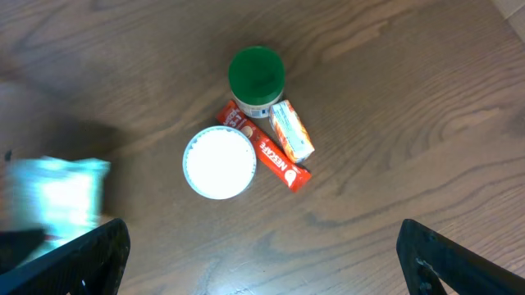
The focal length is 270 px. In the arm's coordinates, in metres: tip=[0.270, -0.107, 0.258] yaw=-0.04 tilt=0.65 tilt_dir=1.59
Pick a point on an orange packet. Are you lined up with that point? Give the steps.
Orange packet: pixel (294, 175)
Going straight down, the gripper lands at: (269, 216)
Error right in the picture ~ 0.033 m
Error up in the picture ~ 0.053 m
Picture right, in the arm's axes = (cos(yaw), sin(yaw)) = (cos(-0.04), sin(-0.04)) = (0.999, -0.040)
Picture up, in the arm's axes = (-sin(yaw), cos(yaw)) = (0.040, 0.999)
Move = error right * picture right + error up * picture up = 0.033 * (0.999, -0.040) + 0.053 * (0.040, 0.999) = (0.035, 0.052) m
Target = tip + move = (0.270, -0.107) + (0.035, 0.052) = (0.305, -0.055) m
Length of the move = sqrt(0.035**2 + 0.052**2) = 0.063 m
Lined up (within 0.02 m)? 0.063 >= 0.02, so no
